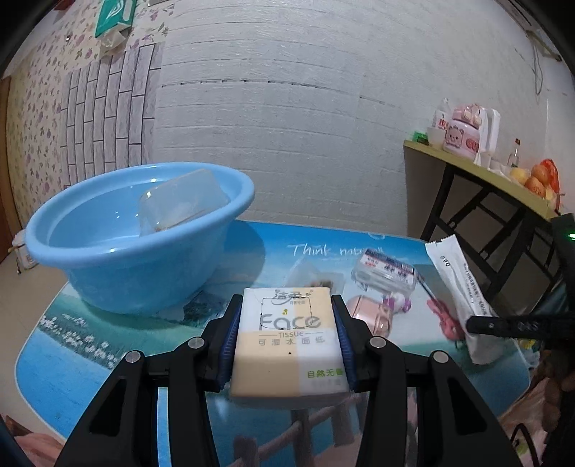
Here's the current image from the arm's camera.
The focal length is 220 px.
<question>the spot at pixel 409,303 or the spot at pixel 373,106 nearer to camera</question>
<answer>spot at pixel 409,303</answer>
<question>The spot at pixel 147,130 is how far from the camera in metres?</question>
<answer>0.613</answer>
<question>Tell me the depth offset from the spot at pixel 421,357 to the spot at pixel 148,153. (Unit: metres)</question>
<answer>0.594</answer>
